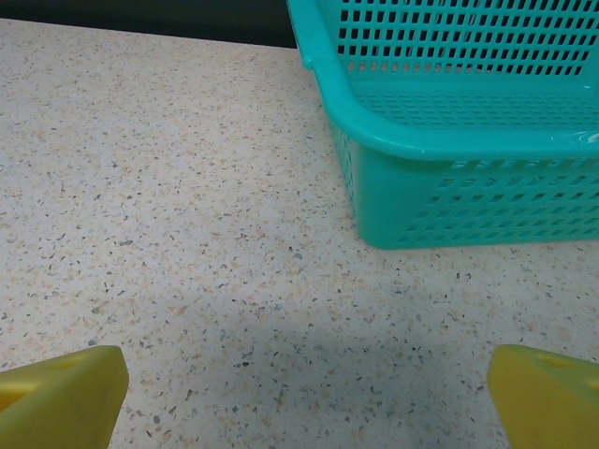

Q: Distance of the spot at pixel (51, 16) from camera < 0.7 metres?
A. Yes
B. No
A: A
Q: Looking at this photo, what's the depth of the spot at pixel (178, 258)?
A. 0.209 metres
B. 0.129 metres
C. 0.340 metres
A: A
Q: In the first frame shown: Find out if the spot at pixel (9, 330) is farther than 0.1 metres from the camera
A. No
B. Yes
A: B
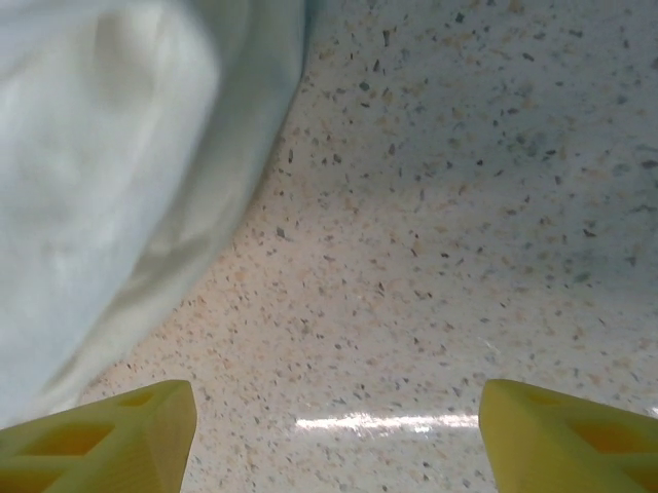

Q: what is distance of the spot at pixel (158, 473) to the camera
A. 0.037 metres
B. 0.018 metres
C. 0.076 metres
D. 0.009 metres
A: C
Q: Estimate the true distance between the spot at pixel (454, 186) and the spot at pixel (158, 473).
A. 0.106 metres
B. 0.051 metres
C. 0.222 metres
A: A
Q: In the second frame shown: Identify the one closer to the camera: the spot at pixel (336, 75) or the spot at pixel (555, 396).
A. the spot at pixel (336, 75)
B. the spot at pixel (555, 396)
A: B
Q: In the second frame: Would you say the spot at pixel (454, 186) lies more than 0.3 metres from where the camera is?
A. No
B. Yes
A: A
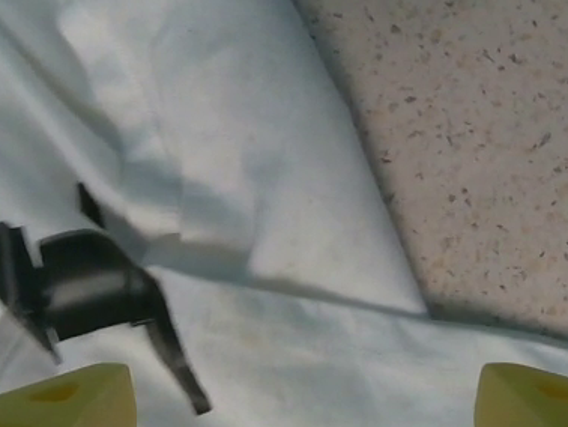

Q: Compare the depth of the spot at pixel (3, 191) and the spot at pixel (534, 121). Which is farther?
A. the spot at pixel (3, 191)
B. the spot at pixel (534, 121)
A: A
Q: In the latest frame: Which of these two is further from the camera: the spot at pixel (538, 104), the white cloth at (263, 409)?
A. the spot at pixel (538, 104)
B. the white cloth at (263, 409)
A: B
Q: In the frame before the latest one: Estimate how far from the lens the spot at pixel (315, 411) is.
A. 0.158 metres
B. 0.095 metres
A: A
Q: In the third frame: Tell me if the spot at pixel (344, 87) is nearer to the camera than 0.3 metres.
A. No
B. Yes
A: B
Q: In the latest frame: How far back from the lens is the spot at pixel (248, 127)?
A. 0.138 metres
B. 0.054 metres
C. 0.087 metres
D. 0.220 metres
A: D
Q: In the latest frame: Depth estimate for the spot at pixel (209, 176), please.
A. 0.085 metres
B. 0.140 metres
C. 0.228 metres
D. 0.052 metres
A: C
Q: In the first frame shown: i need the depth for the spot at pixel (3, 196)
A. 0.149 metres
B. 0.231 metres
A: B
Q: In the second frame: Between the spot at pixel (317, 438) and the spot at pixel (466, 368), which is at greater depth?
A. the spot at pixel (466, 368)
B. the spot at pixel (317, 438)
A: B
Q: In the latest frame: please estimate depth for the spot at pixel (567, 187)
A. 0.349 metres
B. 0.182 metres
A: B
